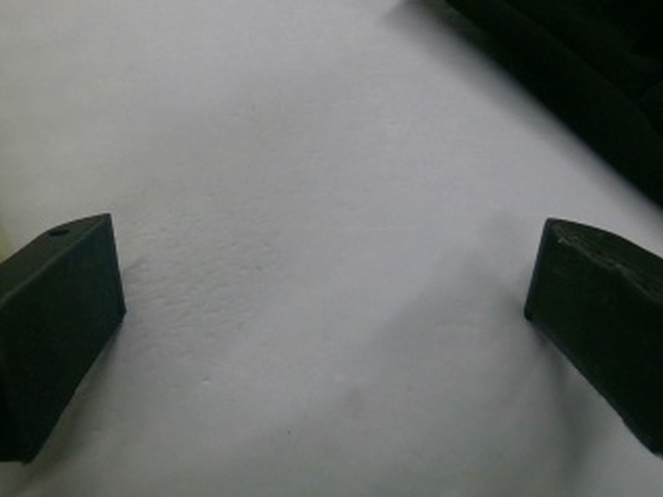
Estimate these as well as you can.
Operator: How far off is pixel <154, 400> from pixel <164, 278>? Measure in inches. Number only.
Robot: 1.0
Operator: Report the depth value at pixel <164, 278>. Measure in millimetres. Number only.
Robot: 98
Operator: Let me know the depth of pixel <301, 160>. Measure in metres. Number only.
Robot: 0.115
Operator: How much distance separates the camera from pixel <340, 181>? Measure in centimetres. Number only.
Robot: 11.4
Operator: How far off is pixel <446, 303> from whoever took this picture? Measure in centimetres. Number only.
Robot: 10.3
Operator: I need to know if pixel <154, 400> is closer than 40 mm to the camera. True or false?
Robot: False
